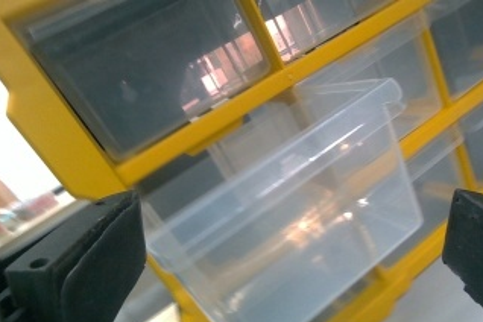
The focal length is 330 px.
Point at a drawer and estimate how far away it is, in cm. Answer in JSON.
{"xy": [268, 246], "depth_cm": 15.1}
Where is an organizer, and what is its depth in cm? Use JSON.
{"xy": [225, 105], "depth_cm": 19.9}
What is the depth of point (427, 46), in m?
0.251
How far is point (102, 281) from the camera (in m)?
0.071
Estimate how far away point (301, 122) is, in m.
0.223
